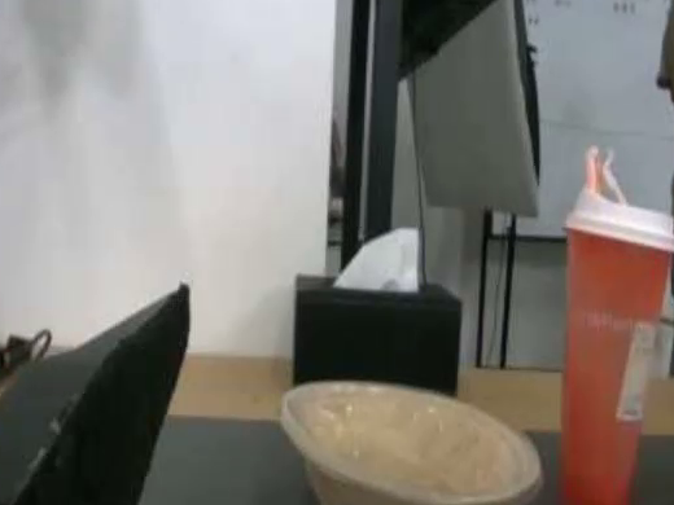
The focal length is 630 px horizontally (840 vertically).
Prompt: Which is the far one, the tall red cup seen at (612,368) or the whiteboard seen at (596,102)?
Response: the whiteboard

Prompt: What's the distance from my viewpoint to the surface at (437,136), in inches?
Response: 79.2 in

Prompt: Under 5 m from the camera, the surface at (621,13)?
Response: yes

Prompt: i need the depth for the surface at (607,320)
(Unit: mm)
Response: 464 mm

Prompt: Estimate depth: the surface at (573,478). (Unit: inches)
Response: 19.3 in

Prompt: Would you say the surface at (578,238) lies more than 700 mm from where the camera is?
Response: no

